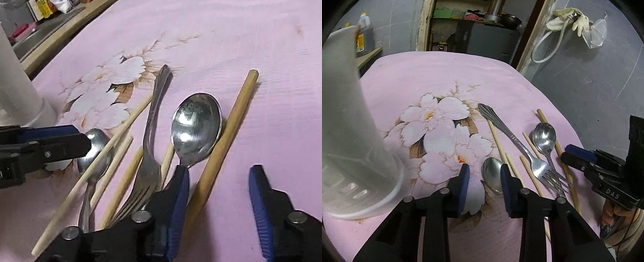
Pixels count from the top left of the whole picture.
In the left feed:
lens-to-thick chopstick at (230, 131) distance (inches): 5.8
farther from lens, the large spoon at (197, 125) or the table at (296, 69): table
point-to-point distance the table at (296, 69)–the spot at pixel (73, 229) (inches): 7.5
